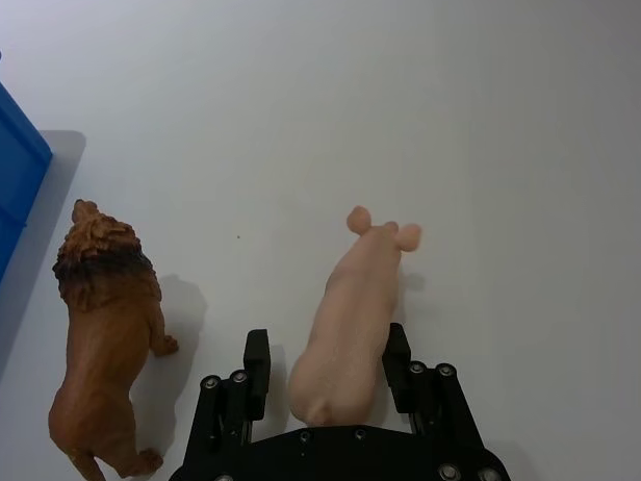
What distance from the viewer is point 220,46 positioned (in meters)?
0.317

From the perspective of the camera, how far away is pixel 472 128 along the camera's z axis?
0.858 ft

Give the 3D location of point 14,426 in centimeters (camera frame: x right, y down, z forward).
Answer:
(-13.1, 8.0, 17.2)

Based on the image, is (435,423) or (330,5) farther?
(330,5)

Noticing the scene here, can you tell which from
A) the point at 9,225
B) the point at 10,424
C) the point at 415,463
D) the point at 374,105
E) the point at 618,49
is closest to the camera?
the point at 415,463

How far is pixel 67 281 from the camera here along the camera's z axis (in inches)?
5.56

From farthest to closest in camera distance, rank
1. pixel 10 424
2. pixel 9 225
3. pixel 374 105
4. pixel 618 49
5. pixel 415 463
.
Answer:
pixel 618 49, pixel 374 105, pixel 9 225, pixel 10 424, pixel 415 463

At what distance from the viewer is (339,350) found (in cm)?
14.5

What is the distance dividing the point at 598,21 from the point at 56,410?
423 mm

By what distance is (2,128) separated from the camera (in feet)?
0.702

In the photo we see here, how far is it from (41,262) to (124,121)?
0.111 meters

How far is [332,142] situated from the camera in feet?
0.847

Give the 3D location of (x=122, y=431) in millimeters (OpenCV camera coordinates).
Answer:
(-69, 67, 141)

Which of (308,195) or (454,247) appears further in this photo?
(308,195)

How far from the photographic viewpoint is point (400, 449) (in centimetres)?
10.6

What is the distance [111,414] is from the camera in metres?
0.137

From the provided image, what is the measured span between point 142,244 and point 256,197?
0.068 m

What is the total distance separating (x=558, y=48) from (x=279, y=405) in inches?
12.46

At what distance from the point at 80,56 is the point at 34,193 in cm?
14.2

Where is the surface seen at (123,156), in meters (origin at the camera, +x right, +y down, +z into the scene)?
(-0.125, -0.053, 0.257)

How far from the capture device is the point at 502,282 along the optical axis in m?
0.203

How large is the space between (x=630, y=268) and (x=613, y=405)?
0.072 m

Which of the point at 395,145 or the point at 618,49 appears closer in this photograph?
the point at 395,145
